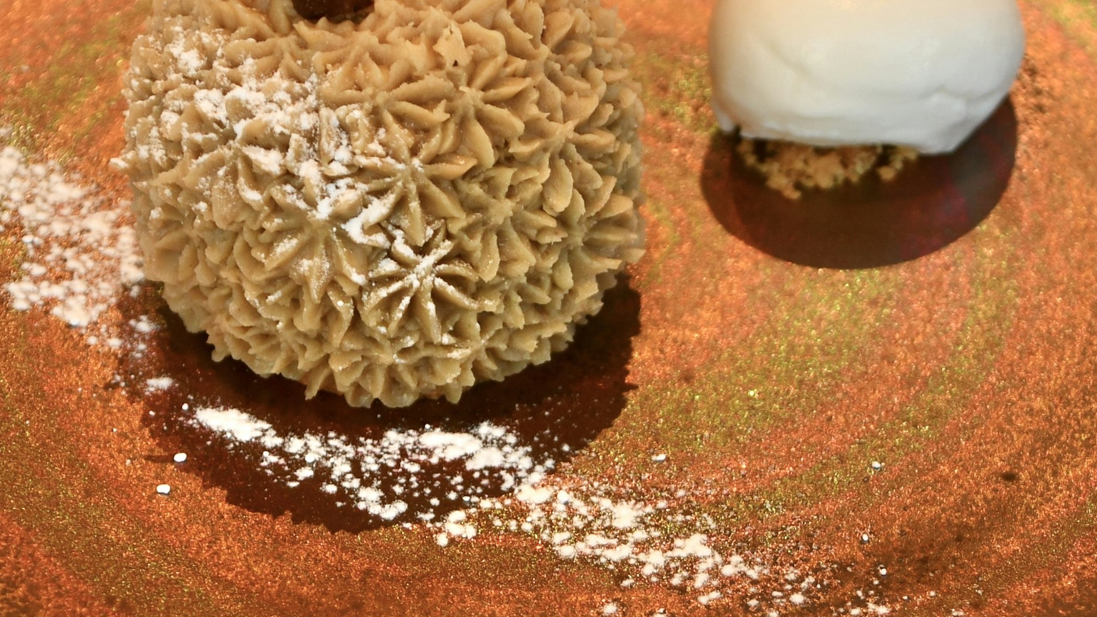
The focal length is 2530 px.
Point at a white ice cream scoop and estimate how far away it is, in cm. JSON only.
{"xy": [863, 34], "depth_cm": 36.6}
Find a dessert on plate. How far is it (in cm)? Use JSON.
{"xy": [379, 138], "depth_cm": 32.1}
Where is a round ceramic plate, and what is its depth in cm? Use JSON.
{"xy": [639, 520], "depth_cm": 33.6}
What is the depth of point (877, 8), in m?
0.367
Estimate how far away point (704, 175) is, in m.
0.383
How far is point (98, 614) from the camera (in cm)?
31.9
